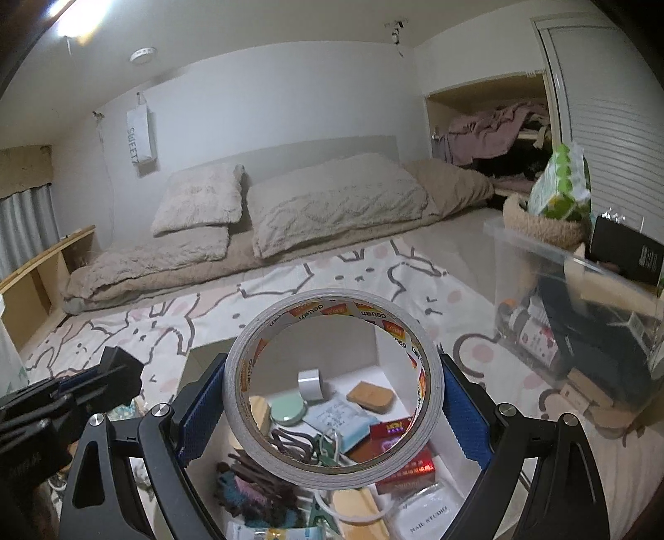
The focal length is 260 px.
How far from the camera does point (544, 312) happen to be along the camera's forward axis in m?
0.26

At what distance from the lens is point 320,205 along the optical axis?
86.5 centimetres

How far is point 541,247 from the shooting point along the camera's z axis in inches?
8.78

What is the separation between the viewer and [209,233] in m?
0.86

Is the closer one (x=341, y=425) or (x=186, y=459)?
(x=186, y=459)

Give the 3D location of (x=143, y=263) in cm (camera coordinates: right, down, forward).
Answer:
(-67.2, -3.5, 73.7)

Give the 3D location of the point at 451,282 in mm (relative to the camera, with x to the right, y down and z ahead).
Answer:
(265, 26, 528)

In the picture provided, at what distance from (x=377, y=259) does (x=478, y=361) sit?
42.6 centimetres

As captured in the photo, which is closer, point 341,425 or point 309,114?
point 341,425

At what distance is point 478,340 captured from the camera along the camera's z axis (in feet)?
1.21

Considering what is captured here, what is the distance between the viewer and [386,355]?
1.062 ft

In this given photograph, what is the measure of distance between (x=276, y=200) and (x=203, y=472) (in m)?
0.86

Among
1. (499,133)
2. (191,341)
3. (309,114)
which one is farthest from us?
(309,114)

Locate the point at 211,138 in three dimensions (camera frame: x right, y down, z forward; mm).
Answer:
(-563, -623, 992)

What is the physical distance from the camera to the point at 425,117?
120.6cm

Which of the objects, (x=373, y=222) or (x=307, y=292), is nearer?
(x=307, y=292)

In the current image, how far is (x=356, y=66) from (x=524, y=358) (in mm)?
1399

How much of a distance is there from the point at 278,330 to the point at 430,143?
1.50 meters

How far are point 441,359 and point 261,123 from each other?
1.25 meters

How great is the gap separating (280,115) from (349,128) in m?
0.35

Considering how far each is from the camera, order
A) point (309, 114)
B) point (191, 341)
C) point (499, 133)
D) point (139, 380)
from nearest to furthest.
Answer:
point (139, 380) < point (191, 341) < point (499, 133) < point (309, 114)

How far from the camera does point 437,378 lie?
0.289 feet

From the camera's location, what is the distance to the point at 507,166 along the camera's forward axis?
0.92 metres
